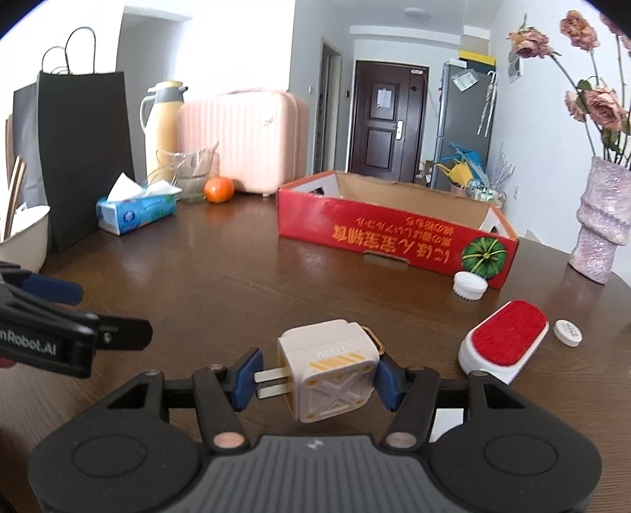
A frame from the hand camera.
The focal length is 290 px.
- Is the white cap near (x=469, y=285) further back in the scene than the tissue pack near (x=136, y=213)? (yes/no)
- No
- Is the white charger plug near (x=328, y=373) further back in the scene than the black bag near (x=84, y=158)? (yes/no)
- No
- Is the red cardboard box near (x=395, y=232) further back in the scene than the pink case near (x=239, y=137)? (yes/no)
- No
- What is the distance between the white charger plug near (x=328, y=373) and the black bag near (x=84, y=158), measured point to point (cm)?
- My estimate is 56.0 cm.
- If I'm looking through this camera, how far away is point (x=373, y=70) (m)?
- Looks like 3.648 m.
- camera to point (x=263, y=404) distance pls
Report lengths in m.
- Somewhere near 0.178 m.
